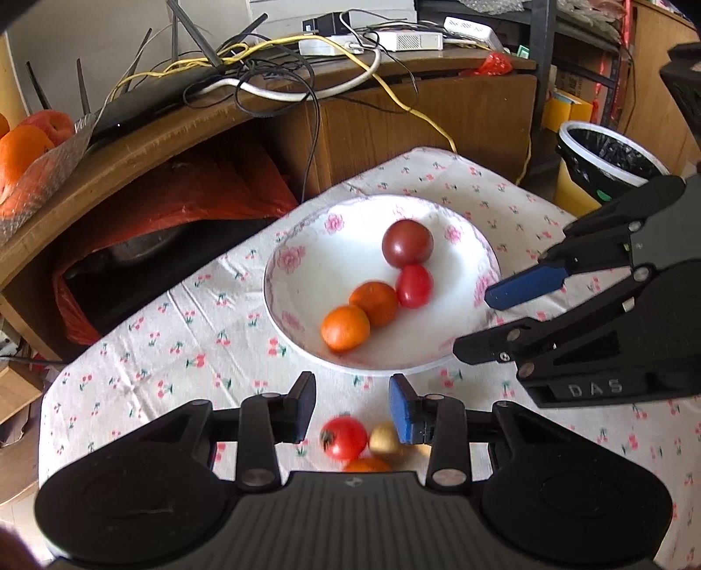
**Question:** Across, is the red tomato near 415,283 bigger than 1 cm? Yes or no?
**Answer:** Yes

**Question:** What's the as-the-crow-flies distance from the dark tomato near 407,242 to the cherry-print cloth near 205,339? Answer in cm.
**Answer:** 17.6 cm

**Question:** For this photo, is the red plastic bag near 208,183 or the cherry-print cloth closer to the camera?
**Answer:** The cherry-print cloth

**Question:** How far is the red tomato near 415,283 from me, looking through this camera? Answer in cm.
**Answer:** 22.6 cm

